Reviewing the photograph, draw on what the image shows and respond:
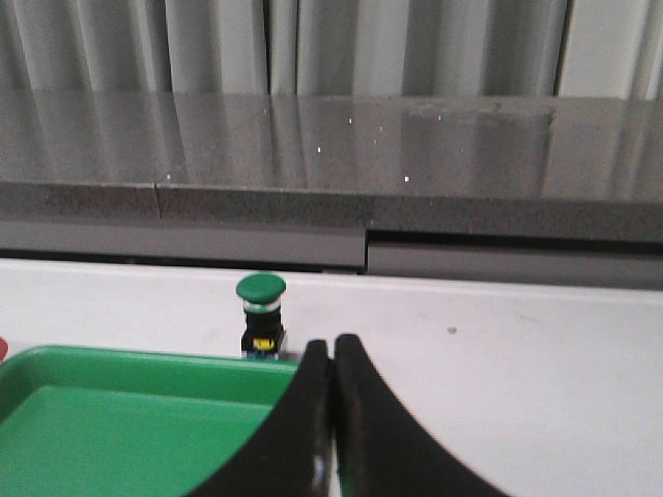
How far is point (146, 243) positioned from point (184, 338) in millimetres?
169

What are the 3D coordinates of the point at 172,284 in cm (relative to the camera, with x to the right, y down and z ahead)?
(-16.8, 5.1, 55.1)

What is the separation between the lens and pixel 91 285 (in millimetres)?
554

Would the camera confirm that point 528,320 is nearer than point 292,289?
Yes

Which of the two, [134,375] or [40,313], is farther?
[40,313]

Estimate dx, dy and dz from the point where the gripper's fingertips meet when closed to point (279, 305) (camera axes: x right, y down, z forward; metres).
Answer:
(-0.041, 0.022, 0.278)

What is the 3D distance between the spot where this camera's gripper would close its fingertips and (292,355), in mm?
330

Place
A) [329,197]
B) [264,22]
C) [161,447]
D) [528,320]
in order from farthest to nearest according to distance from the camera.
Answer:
[264,22] → [329,197] → [528,320] → [161,447]

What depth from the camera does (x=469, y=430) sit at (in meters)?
0.359

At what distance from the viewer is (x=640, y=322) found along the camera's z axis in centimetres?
47.7

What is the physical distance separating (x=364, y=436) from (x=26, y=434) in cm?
37.0

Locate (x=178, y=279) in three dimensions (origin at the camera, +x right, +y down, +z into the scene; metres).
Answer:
(-0.165, 0.047, 0.563)

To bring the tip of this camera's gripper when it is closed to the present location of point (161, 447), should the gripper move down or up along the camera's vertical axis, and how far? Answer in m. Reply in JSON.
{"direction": "down", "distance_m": 0.109}

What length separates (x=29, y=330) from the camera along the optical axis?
1.571 feet

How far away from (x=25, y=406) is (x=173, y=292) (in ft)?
0.589

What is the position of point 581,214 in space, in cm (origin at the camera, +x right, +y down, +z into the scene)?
(24.3, -2.1, 49.2)

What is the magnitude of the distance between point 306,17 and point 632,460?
840mm

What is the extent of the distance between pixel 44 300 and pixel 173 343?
0.562 ft

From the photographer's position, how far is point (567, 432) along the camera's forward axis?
357mm

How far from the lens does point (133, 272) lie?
57.7cm

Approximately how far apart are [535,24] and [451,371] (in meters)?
0.771

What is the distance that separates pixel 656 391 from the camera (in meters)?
0.393

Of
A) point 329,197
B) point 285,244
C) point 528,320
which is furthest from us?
point 285,244

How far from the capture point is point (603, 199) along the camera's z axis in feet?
1.613

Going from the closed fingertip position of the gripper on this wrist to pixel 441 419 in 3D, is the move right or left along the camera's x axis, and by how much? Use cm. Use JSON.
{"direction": "right", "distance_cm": 7.8}

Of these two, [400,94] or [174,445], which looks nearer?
[174,445]

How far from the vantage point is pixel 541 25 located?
932 millimetres
